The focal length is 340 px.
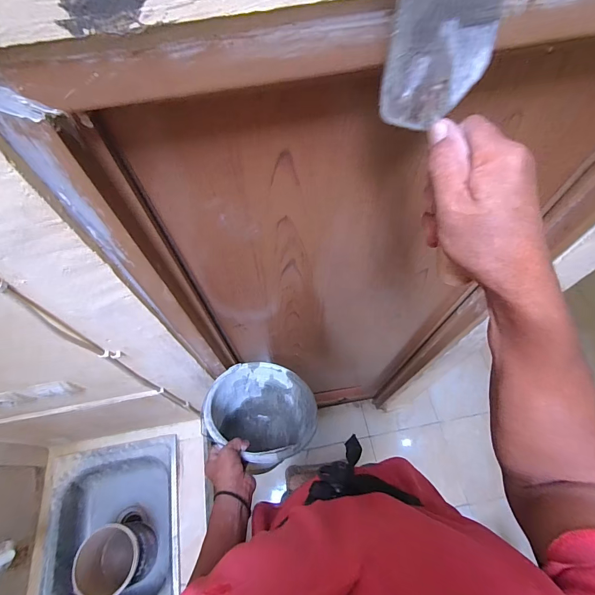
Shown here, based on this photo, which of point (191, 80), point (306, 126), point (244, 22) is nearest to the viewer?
point (244, 22)

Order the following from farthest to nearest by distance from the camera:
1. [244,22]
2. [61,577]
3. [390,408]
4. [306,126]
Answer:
[390,408], [61,577], [306,126], [244,22]

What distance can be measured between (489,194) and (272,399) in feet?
2.447

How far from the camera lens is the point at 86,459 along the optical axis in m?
1.062

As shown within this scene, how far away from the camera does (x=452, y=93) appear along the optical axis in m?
0.257

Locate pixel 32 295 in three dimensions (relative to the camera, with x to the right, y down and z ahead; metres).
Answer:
(-0.329, -0.002, 0.408)

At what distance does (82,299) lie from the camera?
427 millimetres

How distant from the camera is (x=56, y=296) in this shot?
41.7 cm

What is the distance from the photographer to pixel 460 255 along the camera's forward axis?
25.0 cm

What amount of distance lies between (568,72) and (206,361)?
2.429 feet

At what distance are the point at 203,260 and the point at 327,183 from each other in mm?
255

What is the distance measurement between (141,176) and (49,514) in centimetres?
116.4

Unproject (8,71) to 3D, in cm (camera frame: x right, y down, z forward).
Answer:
(-19.3, -15.1, 22.1)

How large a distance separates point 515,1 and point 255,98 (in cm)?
20.5

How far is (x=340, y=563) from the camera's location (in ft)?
0.835

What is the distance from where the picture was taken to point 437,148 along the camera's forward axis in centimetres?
24.6

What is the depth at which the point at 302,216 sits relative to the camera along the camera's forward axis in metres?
0.471

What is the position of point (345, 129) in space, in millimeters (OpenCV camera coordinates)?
(50, -179, 360)

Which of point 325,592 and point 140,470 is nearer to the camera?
point 325,592

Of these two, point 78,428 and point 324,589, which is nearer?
point 324,589

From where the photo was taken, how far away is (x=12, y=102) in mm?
235

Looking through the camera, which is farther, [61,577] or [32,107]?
[61,577]

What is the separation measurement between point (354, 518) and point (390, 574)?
0.106 m
